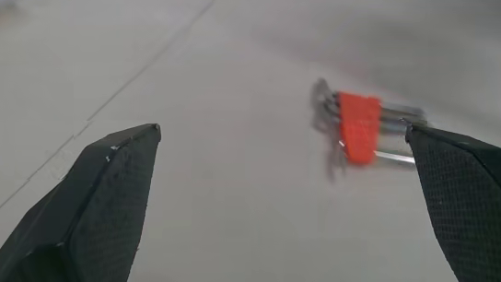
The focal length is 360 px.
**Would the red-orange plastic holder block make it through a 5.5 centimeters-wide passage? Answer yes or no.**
Yes

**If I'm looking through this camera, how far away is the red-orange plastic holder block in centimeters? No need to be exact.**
23

